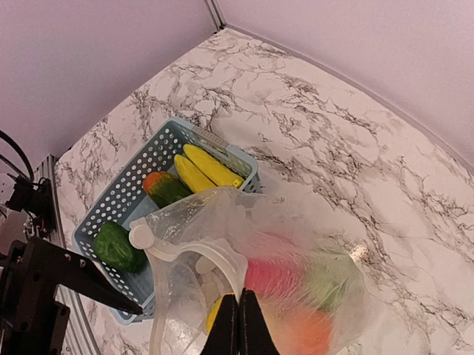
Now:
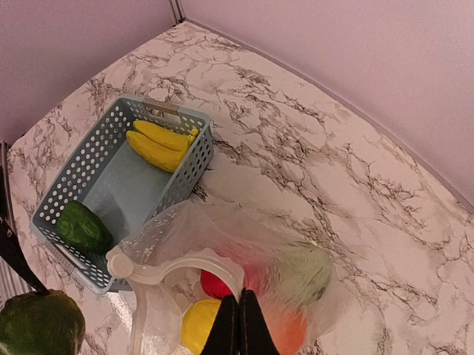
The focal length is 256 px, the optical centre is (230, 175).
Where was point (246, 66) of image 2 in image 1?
[293, 74]
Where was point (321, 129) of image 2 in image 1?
[373, 141]
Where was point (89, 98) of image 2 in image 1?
[134, 112]
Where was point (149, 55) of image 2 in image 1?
[192, 65]
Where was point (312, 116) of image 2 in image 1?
[363, 127]
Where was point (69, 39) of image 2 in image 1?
[110, 53]
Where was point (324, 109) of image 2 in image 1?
[375, 118]
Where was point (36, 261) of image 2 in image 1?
hidden
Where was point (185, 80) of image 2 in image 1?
[231, 91]
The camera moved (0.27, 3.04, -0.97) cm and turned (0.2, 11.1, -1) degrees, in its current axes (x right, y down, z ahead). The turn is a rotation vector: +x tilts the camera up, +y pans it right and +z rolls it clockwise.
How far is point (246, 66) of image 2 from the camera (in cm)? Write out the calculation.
Match in image 1: (293, 74)
Lens distortion: too large to triangulate
Estimated depth ≈ 55.0 cm
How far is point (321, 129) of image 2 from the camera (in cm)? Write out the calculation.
Match in image 1: (373, 141)
Lens distortion: too large to triangulate
Estimated depth ≈ 43.7 cm
